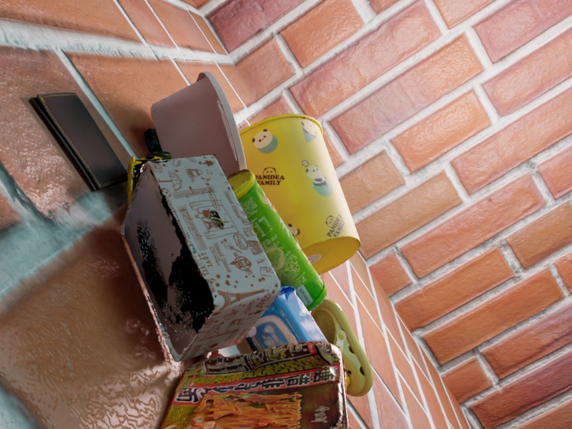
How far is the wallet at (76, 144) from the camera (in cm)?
72.1
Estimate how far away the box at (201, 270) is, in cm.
68.7
